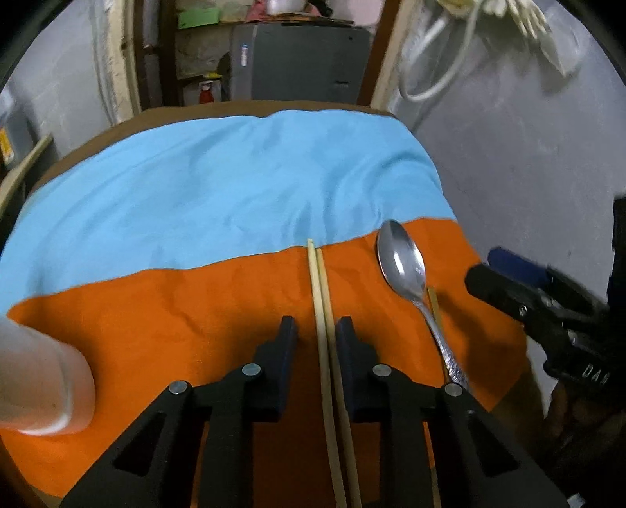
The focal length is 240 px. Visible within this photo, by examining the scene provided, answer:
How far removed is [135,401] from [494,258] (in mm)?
252

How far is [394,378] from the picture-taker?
73 mm

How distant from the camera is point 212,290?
0.402 ft

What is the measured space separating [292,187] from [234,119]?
9.7 centimetres

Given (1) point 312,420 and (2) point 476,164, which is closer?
(1) point 312,420

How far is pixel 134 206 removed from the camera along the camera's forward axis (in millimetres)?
131

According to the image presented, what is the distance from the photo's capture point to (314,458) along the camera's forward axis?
0.085 m

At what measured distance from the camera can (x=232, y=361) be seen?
105mm

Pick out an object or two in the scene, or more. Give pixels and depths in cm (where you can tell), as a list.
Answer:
- chopsticks (322, 297): 13.1 cm
- white cup (37, 383)

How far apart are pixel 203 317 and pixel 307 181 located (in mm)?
118

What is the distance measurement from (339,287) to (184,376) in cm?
9.8

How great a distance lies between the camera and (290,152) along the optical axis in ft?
0.591

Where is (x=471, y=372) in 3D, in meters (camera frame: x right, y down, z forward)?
(0.102, 0.070, 0.120)

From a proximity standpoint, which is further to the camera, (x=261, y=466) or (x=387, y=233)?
(x=387, y=233)

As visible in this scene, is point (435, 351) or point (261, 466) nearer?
point (261, 466)

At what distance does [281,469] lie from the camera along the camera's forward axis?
79 mm

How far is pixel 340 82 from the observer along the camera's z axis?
2.631ft

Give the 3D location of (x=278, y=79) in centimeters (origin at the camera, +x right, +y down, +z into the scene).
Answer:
(-13.4, -69.7, 70.2)
